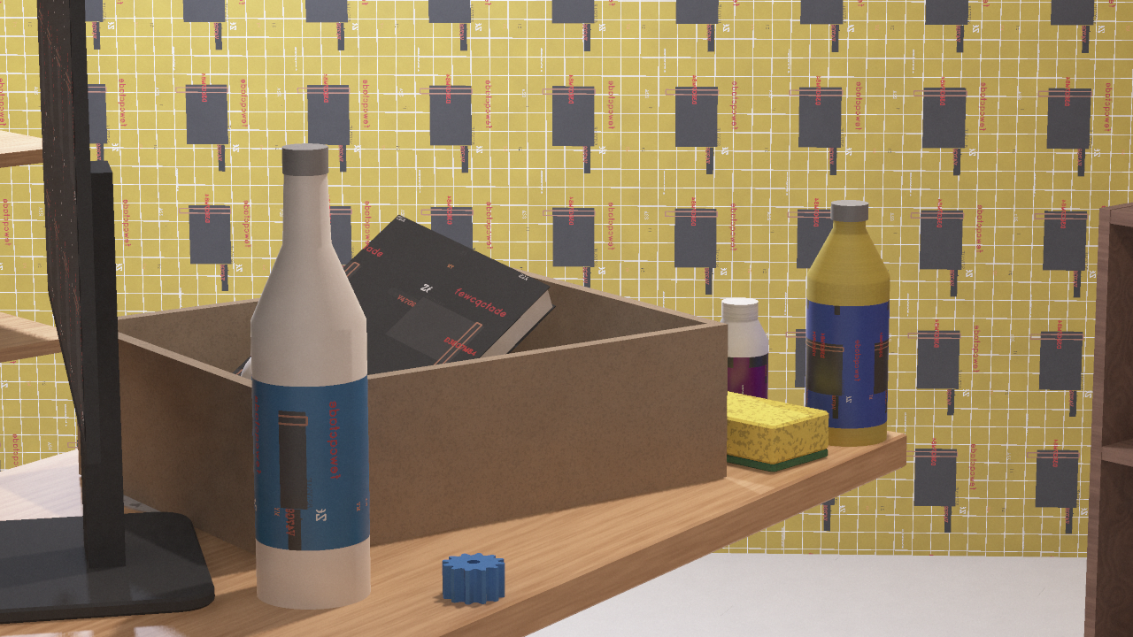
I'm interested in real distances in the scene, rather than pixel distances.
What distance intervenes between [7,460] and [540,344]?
2.983 metres

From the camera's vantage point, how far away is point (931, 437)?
511.9 centimetres

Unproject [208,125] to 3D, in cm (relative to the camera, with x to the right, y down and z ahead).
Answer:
(-62.4, -33.7, 507.0)

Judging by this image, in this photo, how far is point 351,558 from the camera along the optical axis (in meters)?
1.914

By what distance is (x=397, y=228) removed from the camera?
7.525ft

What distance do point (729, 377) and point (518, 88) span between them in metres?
2.703

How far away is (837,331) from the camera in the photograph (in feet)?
7.600

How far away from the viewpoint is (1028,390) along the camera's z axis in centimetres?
509.4

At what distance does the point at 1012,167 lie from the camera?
501.6 cm

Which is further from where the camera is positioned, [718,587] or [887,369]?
[718,587]

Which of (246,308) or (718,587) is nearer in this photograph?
(246,308)

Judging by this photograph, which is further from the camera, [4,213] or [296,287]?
[4,213]

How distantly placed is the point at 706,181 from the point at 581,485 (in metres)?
2.924

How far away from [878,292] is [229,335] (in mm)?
516

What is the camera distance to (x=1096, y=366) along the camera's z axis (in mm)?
3495

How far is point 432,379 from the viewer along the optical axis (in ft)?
6.762

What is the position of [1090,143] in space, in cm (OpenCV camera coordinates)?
(90.0, -30.1, 500.1)

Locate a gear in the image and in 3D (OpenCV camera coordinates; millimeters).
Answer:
(474, 579), at (-61, 172, 1920)
